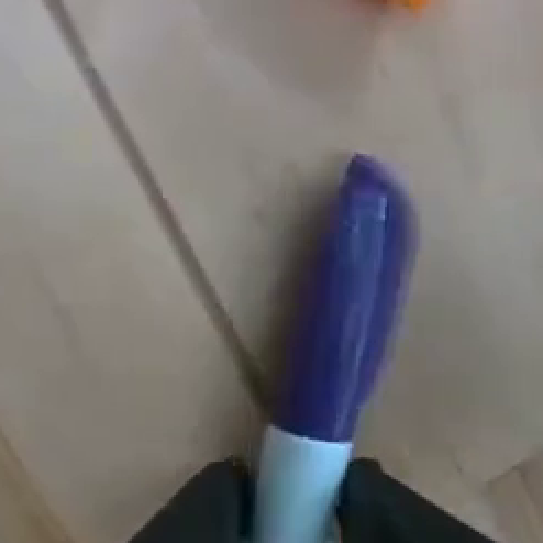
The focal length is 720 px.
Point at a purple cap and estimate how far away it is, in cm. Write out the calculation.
Position in the image: (352, 293)
Edge pixels: (311, 437), (387, 170)
Size in pixels = sqrt((387 - 311)^2 + (437 - 170)^2) = 278 px
True size ≈ 3.4 cm
Distance = focal length * true size / size in pixels = 720 * 3.4 / 278 = 8.8 cm
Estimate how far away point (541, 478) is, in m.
0.107
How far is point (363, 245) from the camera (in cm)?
8.5
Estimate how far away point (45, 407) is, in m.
0.094
